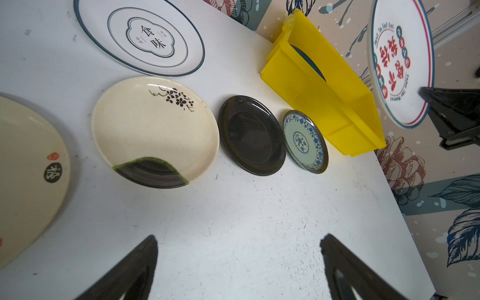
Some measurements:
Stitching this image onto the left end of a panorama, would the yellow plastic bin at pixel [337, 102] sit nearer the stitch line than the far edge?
yes
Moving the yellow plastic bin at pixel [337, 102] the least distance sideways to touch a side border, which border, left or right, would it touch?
right
